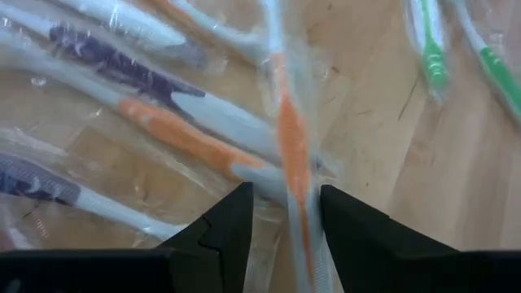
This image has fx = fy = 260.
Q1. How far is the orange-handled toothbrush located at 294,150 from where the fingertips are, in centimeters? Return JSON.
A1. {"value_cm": 1.9}

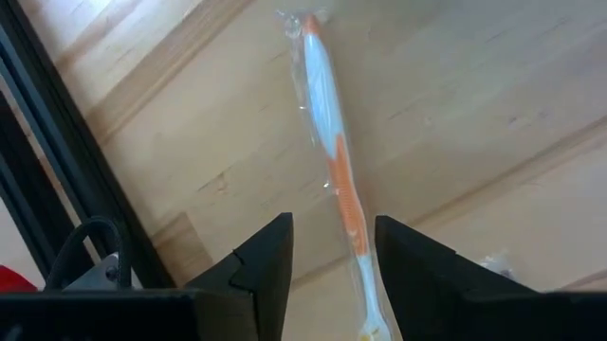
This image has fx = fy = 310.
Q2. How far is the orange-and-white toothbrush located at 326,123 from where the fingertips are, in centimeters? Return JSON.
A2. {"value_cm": 6.2}

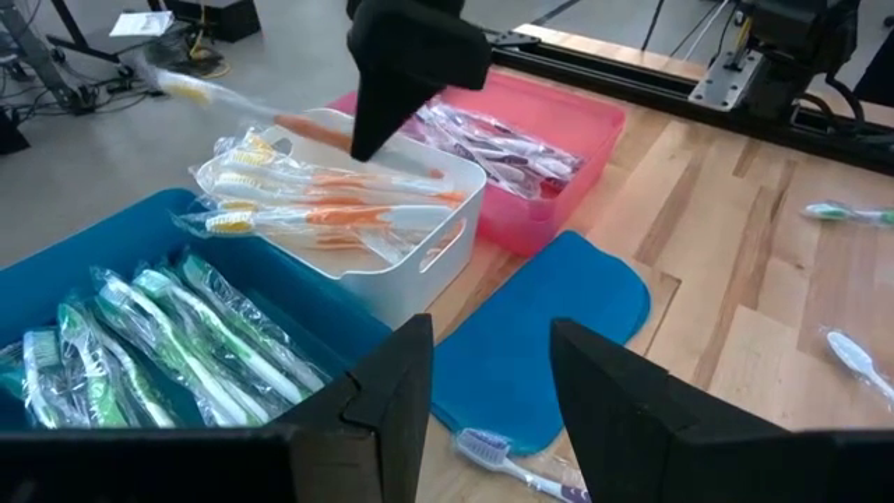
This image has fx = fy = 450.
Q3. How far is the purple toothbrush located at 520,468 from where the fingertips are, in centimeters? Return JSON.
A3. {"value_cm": 18.9}

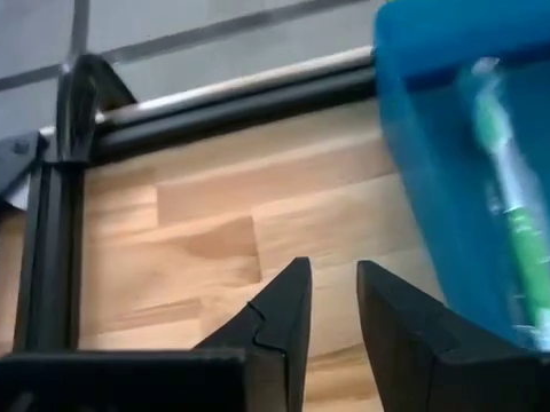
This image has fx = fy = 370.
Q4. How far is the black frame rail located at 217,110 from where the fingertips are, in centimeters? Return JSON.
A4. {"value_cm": 15.7}

